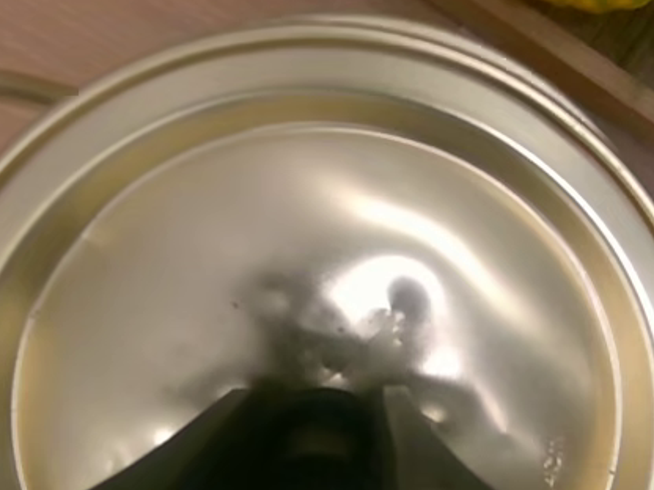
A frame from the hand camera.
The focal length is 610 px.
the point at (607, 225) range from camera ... 126 millimetres
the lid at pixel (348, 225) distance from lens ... 136 millimetres
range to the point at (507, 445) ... 134 millimetres
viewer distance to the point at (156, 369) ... 140 millimetres
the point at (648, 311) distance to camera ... 126 millimetres
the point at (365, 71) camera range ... 130 millimetres
